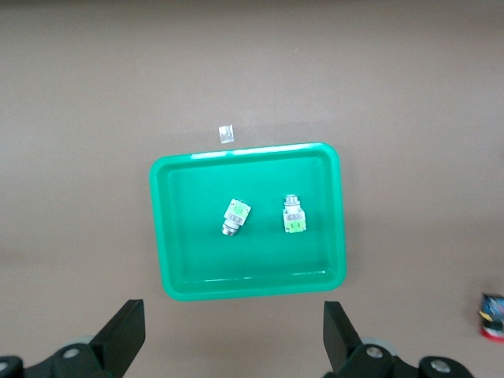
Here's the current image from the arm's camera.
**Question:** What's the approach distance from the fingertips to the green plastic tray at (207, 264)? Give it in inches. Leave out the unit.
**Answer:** 16.3

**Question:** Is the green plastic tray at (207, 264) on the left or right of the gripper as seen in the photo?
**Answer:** left

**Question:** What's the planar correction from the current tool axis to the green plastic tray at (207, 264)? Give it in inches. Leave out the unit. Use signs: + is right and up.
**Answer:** -3.2, -4.4

